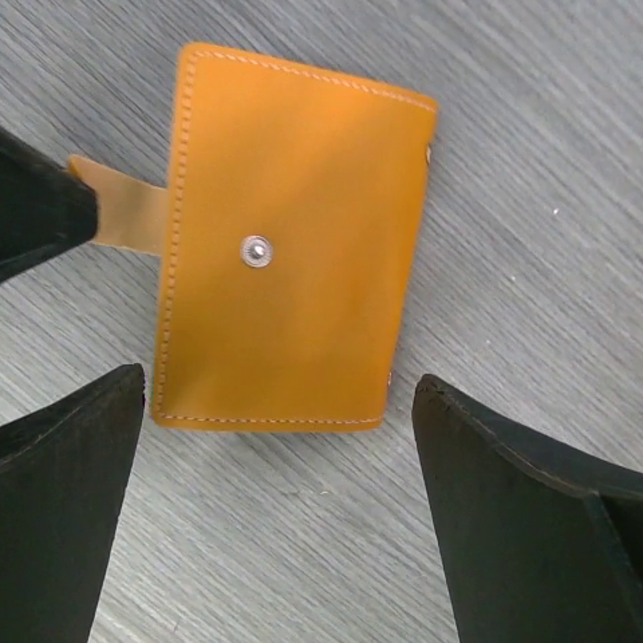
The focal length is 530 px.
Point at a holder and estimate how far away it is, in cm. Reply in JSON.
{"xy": [290, 247], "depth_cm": 14.8}
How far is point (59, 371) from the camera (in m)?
0.187
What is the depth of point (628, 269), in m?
0.175
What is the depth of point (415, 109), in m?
0.152
